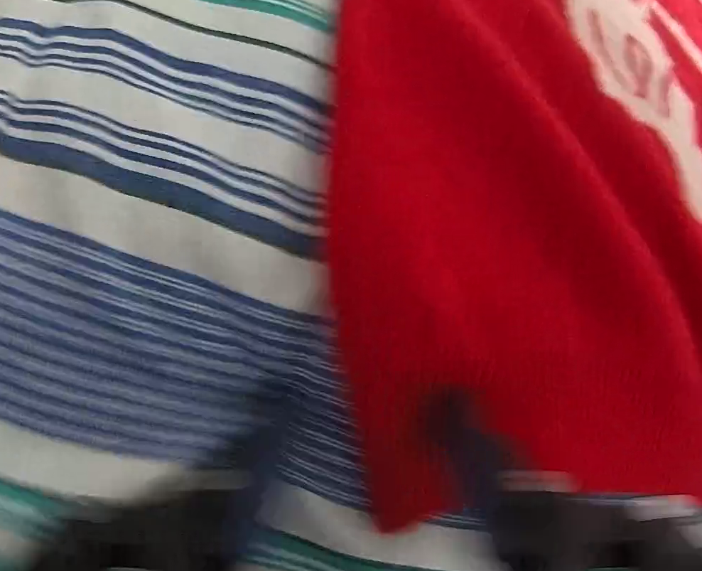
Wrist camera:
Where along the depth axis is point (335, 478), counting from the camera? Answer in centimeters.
9.3cm
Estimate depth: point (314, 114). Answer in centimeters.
10.4cm
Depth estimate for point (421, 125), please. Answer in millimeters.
112mm
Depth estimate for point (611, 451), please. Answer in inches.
4.4in
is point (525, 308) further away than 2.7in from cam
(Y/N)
Y
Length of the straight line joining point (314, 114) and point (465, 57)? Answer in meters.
0.053m
